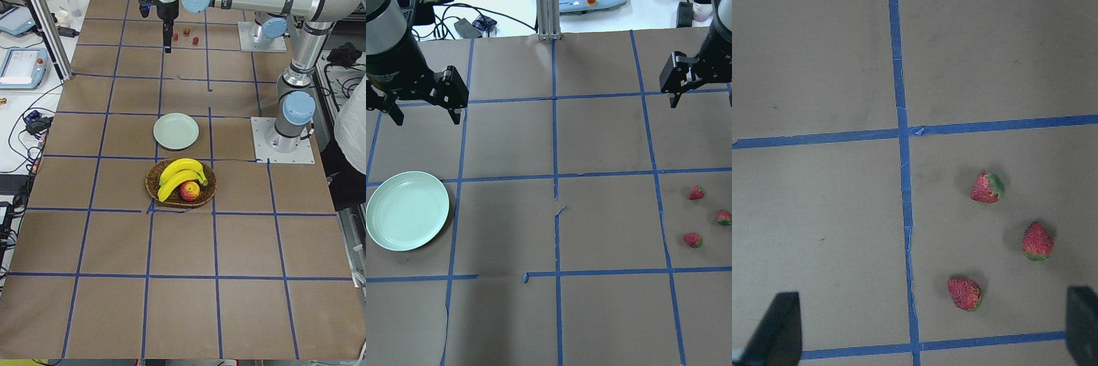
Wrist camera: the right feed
### find the forward offset of the strawberries at (986, 188) from the fingertips along the approach axis
27.9 cm

### What's the sideways correction so the jaws line up with the strawberries at (986, 188)?
right: 7.5 cm

